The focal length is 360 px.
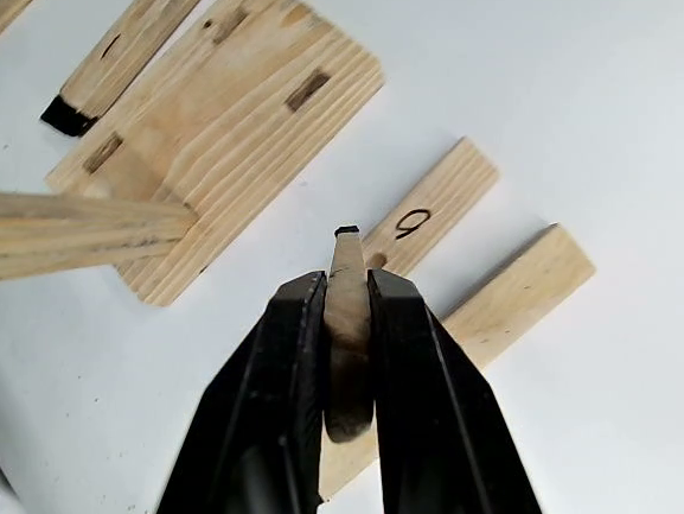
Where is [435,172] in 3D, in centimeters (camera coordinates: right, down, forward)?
(5.9, -5.3, 23.0)

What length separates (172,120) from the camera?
26.7 cm

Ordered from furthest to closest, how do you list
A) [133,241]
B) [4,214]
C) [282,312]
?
[133,241] > [4,214] > [282,312]

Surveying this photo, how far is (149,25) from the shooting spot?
29.7cm

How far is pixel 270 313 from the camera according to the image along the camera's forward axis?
0.235 ft

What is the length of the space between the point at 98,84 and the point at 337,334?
0.330 m

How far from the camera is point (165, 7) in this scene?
0.298 m

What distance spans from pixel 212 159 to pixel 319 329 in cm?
21.9

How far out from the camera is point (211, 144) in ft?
0.851

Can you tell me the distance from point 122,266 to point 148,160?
78 mm

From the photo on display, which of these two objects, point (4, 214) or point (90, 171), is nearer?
point (4, 214)

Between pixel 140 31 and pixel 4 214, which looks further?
pixel 140 31

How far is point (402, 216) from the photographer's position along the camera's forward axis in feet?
0.746

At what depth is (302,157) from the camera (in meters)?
0.262

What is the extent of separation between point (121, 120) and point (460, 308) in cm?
27.6

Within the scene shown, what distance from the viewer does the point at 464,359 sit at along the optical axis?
6.4 cm

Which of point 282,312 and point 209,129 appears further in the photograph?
point 209,129

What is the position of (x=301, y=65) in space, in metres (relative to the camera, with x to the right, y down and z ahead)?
(-0.028, -0.134, 0.259)

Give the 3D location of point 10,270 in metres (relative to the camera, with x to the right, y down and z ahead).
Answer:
(-0.149, 0.006, 0.160)

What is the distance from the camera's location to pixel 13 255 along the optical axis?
157 millimetres

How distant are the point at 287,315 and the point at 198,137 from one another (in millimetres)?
233

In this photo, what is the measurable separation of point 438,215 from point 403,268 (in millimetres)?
39

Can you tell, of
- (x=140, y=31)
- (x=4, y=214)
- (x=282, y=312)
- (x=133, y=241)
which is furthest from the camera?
(x=140, y=31)
